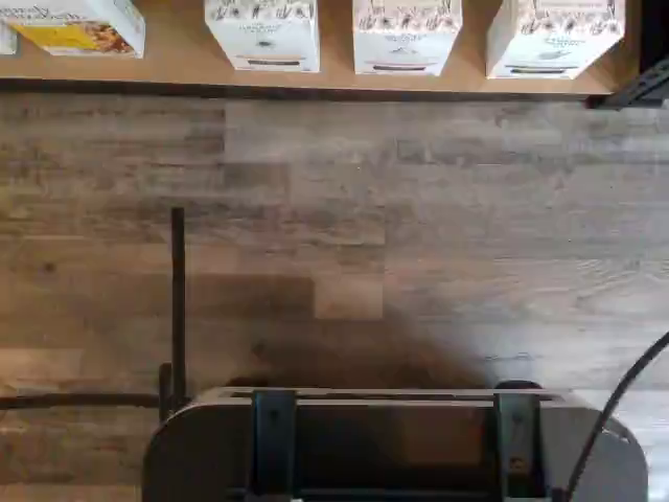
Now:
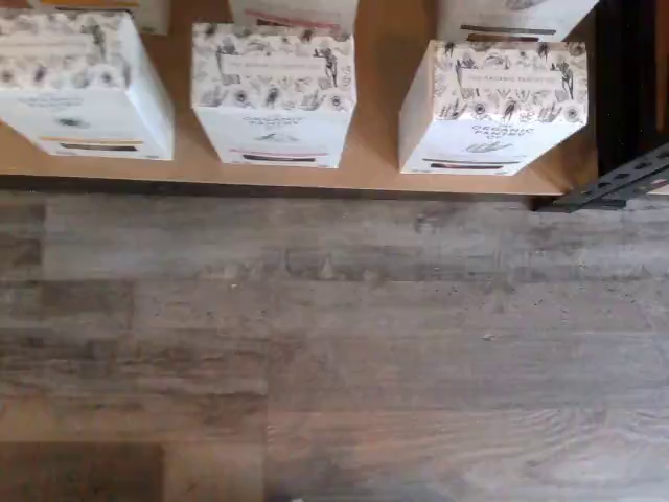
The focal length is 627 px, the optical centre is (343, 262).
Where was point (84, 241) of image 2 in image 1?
[253, 135]
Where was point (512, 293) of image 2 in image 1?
[571, 173]
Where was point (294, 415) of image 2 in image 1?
[403, 261]
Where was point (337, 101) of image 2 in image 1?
[449, 23]
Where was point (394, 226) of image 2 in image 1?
[480, 122]
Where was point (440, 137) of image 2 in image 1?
[519, 48]
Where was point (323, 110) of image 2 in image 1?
[440, 29]
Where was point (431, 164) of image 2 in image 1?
[511, 70]
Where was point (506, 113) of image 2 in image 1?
[567, 29]
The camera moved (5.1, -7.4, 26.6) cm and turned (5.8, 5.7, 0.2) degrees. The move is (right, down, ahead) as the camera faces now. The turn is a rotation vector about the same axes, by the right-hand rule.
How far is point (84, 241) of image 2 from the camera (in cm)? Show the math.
In image 1: (253, 135)
Lens distortion: small
With the camera's turn undone = (253, 135) rotated by (-5.8, -5.7, -0.2) degrees = (190, 199)
Disparity in x = 190 − 84 = 106 px
Pixels from centre = 190 − 343 = -153 px
Depth = (focal length × move right − pixels from centre × move ahead) / disparity = (627 × 5.1 − (-153) × 26.6) / 106 = (3197.7 − (-4069.8)) / 106 = 7267.5 / 106 = 68.6 cm
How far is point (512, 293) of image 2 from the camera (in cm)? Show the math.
In image 1: (571, 173)
Lens distortion: small
With the camera's turn undone = (571, 173) rotated by (-5.8, -5.7, -0.2) degrees = (501, 238)
Disparity in y = 238 − 293 = -55 px
Pixels from centre = 238 − 262 = -24 px
Depth = (focal length × move down − pixels from centre × move ahead) / disparity = (627 × (-7.4) − (-24) × 26.6) / (-55) = (-4639.8 − (-638.4)) / (-55) = -4001.4 / (-55) = 72.8 cm
